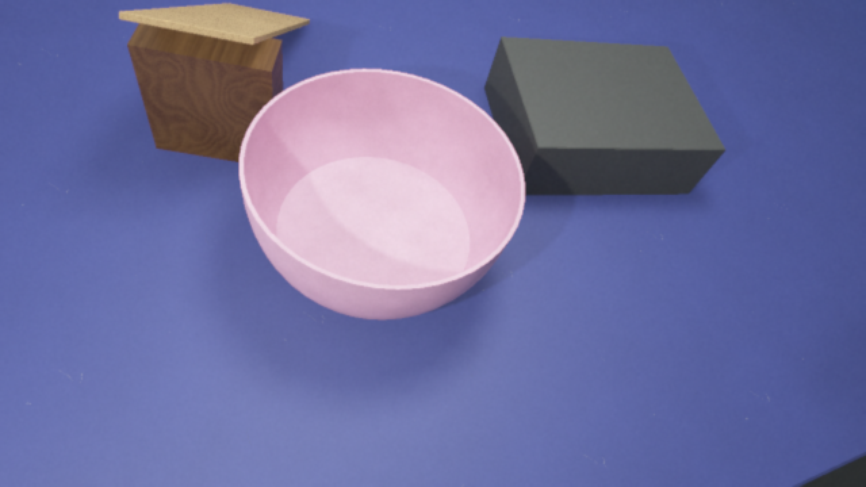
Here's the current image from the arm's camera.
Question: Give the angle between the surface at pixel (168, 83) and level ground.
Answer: 90 deg.

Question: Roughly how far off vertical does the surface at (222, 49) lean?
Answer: 90 deg.

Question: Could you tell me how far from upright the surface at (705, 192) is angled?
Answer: 90 deg.

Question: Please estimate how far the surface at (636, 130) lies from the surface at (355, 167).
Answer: 23.6 cm.

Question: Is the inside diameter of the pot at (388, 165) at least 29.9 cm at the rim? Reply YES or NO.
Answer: NO.

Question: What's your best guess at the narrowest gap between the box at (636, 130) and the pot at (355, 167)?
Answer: 3.6 cm.

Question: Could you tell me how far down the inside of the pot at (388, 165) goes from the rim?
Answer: 7.5 cm.

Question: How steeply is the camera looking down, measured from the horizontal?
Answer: 54 deg.

